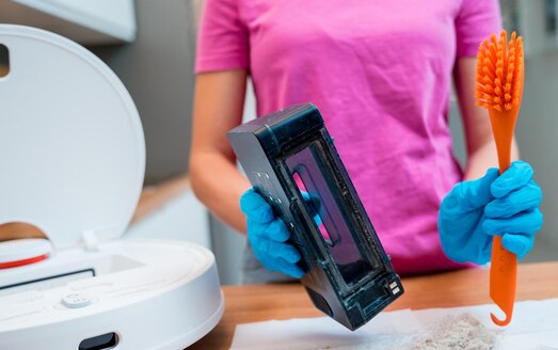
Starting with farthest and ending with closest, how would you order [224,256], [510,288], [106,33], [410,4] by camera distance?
1. [224,256]
2. [106,33]
3. [410,4]
4. [510,288]

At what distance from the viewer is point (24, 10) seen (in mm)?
956

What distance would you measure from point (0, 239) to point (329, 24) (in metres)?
0.52

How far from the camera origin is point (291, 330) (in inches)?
24.1

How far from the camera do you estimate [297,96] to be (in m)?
0.83

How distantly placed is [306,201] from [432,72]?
1.28ft

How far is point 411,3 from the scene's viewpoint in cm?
81

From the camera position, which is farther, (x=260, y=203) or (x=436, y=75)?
(x=436, y=75)

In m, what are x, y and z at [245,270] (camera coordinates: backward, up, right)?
(-0.89, -0.15, -0.05)

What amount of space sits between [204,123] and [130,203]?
216 millimetres

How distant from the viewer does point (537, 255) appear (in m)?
2.82

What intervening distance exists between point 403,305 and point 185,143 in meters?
1.08

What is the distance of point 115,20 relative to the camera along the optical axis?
138cm

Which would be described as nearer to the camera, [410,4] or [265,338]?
[265,338]

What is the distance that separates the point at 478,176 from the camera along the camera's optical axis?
2.58 ft

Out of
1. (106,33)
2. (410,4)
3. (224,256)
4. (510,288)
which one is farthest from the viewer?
(224,256)

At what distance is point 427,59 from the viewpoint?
813 millimetres

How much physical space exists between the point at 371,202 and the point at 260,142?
38 cm

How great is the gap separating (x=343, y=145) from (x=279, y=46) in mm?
165

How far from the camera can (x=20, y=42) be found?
60cm

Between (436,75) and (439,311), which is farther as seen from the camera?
(436,75)

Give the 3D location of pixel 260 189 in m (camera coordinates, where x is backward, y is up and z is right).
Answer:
(-0.57, -0.01, -0.02)

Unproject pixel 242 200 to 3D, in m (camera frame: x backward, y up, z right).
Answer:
(-0.59, -0.03, -0.04)
